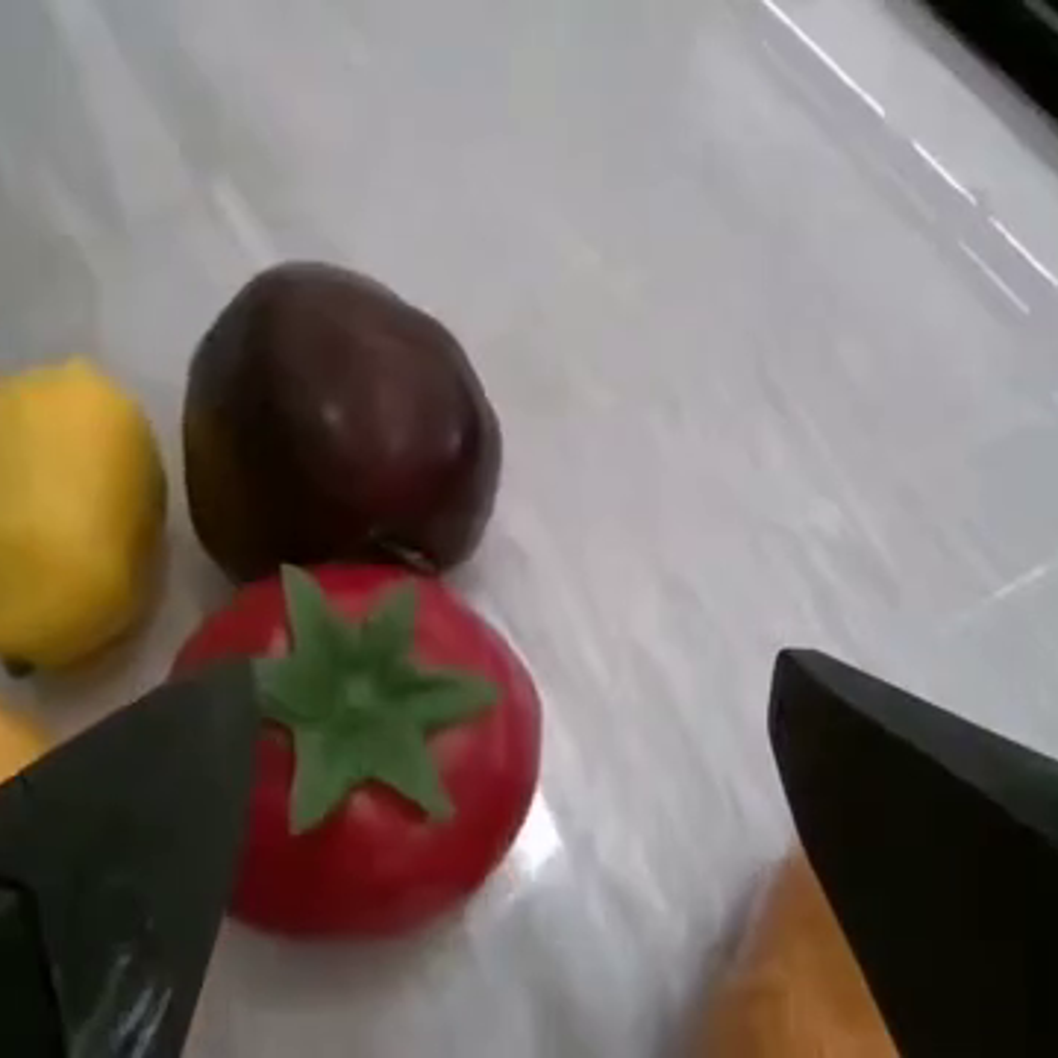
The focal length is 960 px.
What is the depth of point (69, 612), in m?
0.20
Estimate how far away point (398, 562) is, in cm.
19.9
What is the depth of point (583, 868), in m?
0.20
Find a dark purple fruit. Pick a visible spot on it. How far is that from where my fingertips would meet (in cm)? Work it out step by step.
Where the fingertips would meet: at (511, 695), depth: about 10.9 cm
Dark purple fruit: at (339, 412), depth: about 19.2 cm
Forward = object depth - fingertip depth = 19.2 - 10.9 = 8.3 cm
Right of the fingertips: about -2.7 cm
Down from the fingertips: about -4.3 cm
Straight-line distance = sqrt(forward^2 + right^2 + down^2) = sqrt(8.3^2 + (-2.7)^2 + (-4.3)^2) = 9.7 cm
